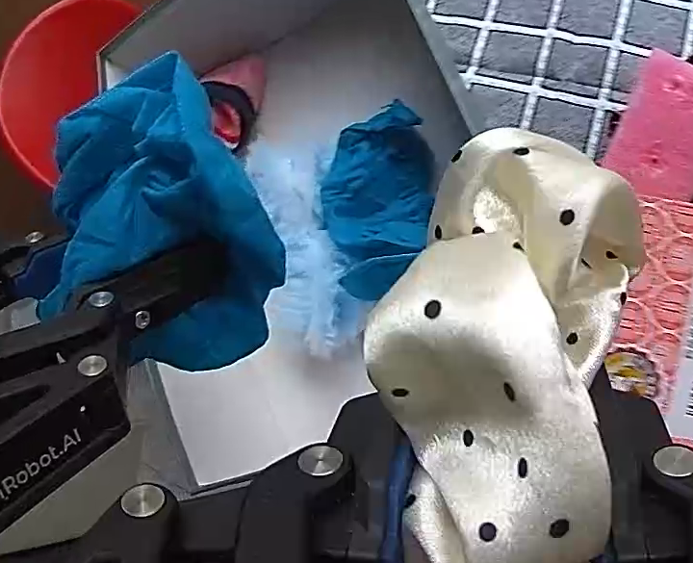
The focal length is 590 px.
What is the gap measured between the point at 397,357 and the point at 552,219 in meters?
0.033

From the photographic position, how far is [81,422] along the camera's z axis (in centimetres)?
11.8

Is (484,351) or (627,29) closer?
(484,351)

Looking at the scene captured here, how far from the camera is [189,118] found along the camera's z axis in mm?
147

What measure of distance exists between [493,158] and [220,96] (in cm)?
30.9

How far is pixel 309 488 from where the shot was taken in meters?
0.081

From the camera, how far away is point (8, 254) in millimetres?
169

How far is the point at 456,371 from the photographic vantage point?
0.265 feet

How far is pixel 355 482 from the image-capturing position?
0.085 metres

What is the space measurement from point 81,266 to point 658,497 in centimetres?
14.4

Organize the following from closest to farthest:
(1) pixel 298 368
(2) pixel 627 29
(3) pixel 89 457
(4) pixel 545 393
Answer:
(4) pixel 545 393, (3) pixel 89 457, (2) pixel 627 29, (1) pixel 298 368

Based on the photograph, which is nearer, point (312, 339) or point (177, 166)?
point (177, 166)

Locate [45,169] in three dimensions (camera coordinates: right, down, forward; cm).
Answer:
(-36.7, -11.4, 63.8)

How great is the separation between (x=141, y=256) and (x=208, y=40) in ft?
0.900

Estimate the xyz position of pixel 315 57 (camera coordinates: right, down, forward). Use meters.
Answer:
(-0.026, -0.151, 0.387)

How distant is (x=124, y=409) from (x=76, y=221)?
62mm

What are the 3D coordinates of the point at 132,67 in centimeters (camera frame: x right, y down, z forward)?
(-15.6, -13.8, 37.6)

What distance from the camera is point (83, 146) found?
0.498 ft

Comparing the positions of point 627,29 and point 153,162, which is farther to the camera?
point 627,29

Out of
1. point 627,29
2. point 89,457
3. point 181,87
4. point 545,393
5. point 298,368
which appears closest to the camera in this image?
point 545,393

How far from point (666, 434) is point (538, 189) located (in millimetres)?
46

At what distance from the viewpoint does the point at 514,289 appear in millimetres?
79

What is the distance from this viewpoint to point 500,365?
7.7 centimetres
